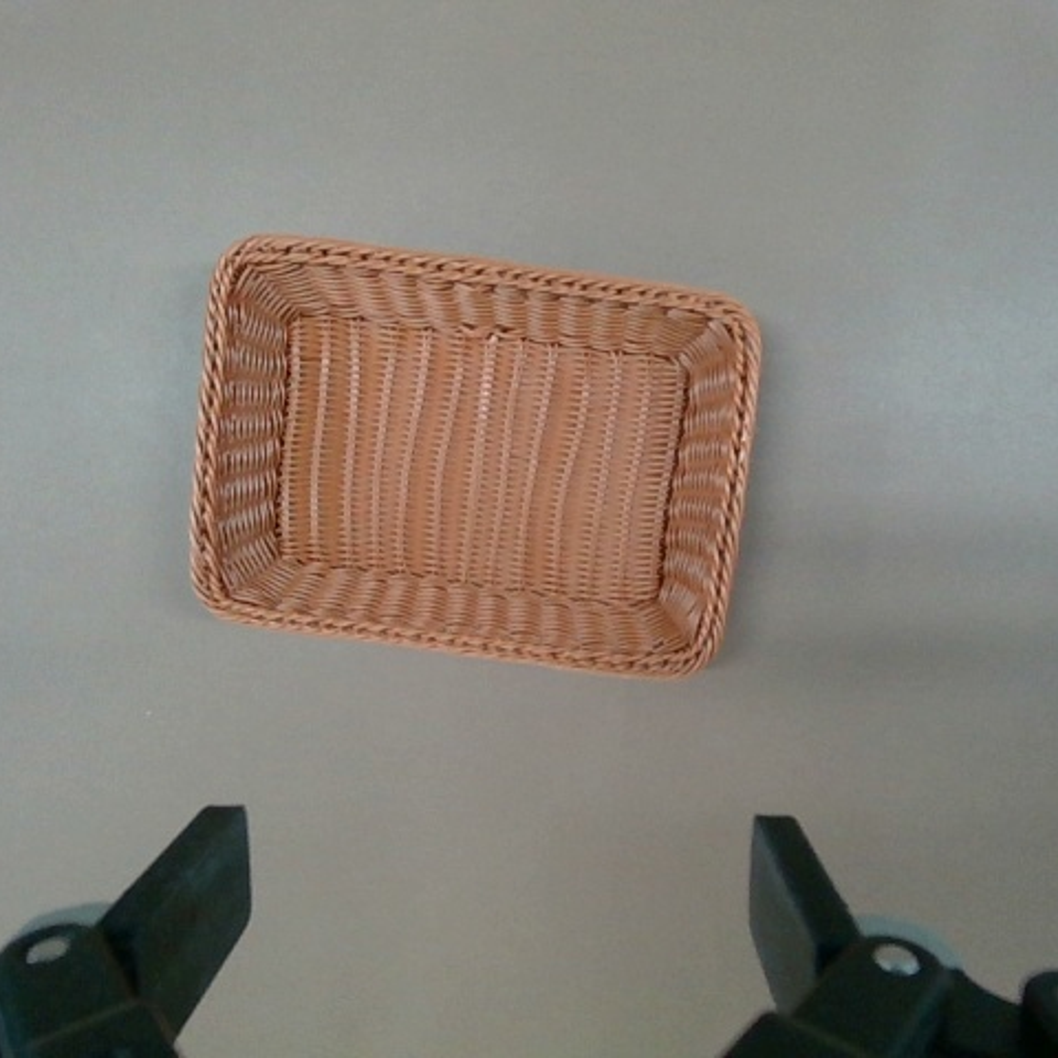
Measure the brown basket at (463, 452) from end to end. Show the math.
Actual size ~ 34.3 cm
Edge pixels: (200, 420), (744, 492)
Size in pixels = sqrt((744 - 200)**2 + (492 - 420)**2) = 549 px
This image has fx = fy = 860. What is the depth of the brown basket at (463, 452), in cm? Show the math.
Depth = focal length * actual size / size in pixels = 860 * 34.3 / 549 = 53.7 cm
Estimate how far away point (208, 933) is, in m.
0.134
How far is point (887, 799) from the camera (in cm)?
62.4
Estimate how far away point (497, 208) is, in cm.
58.0
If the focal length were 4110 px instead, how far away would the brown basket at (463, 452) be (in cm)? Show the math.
Depth = focal length * actual size / size in pixels = 4110 * 34.3 / 549 = 256.8 cm
